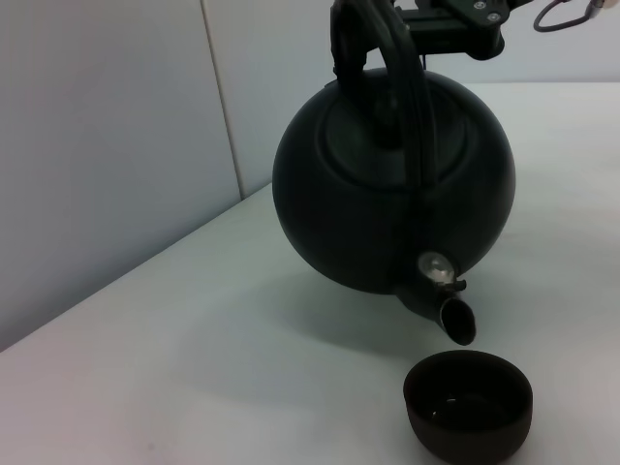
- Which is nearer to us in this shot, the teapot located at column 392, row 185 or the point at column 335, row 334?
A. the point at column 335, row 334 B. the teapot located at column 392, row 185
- B.
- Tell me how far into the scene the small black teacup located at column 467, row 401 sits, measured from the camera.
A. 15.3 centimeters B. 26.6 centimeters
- B.
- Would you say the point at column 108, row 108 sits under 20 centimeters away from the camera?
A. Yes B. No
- B.
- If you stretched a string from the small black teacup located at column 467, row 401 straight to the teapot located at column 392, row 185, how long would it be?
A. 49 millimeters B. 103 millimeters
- B.
